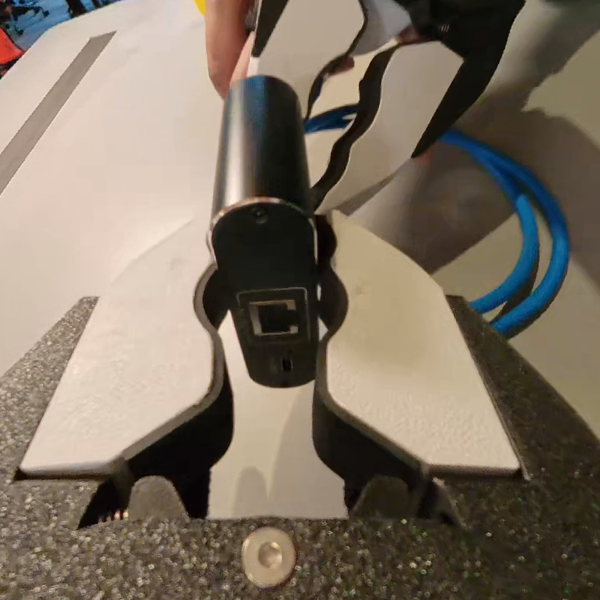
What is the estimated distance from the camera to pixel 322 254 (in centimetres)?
12.2

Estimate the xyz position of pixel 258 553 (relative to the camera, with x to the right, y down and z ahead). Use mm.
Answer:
(-5, 28, 55)

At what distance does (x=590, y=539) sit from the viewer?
0.201ft

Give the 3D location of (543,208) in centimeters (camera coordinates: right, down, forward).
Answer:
(10.9, -4.4, 20.7)

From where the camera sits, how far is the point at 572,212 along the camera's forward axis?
202mm

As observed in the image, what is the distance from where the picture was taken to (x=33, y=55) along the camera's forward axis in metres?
0.606

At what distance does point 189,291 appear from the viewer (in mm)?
94

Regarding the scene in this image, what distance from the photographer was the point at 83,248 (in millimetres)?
294

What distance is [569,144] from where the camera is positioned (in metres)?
0.224

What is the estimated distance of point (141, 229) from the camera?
28.7 cm

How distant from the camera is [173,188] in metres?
0.303
